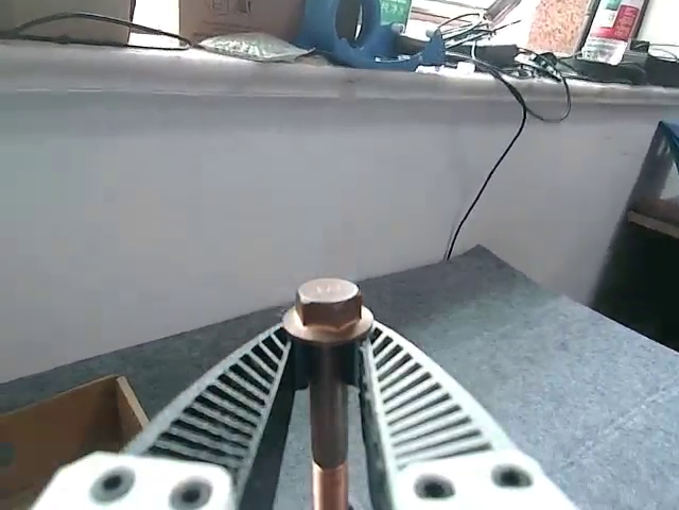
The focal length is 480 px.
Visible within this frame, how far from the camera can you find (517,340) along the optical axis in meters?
0.53

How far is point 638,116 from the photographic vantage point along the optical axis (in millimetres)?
854

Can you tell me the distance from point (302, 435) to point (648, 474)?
0.28m

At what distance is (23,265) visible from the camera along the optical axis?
366 mm

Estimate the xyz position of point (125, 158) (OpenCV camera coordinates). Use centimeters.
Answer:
(-16.1, -7.0, 37.8)

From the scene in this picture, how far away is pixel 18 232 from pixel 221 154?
0.17m

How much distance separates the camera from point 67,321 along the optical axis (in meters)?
0.41

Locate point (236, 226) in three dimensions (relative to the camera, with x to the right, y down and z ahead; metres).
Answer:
(-0.095, -0.022, 0.476)

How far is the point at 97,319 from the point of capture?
16.76 inches

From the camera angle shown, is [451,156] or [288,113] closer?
[288,113]

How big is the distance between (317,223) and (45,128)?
27.7cm

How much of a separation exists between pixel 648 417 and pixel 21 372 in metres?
0.56

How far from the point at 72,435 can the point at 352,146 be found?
1.182 feet

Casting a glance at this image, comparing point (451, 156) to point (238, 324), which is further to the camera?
point (451, 156)

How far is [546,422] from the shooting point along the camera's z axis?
1.397 feet

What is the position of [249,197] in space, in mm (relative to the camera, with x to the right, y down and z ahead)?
(-80, -50, 470)

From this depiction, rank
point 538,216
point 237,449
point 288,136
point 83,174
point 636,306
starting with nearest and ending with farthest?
point 237,449, point 83,174, point 288,136, point 538,216, point 636,306

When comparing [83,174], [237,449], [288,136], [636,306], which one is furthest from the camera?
[636,306]

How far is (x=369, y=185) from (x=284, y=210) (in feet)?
0.37

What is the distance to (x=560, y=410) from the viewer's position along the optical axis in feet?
1.45

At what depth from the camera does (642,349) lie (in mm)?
555

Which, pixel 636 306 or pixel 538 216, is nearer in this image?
pixel 538 216

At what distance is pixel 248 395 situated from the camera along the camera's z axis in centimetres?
9.5
